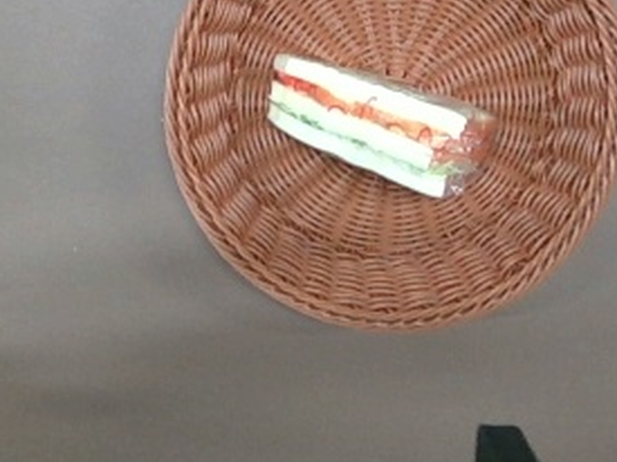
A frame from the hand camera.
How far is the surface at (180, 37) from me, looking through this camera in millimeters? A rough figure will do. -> 542
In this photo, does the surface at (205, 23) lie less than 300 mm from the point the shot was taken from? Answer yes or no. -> No
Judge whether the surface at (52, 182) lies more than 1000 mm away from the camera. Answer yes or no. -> No
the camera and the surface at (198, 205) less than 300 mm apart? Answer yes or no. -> No
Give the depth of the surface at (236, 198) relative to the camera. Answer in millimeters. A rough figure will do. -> 586
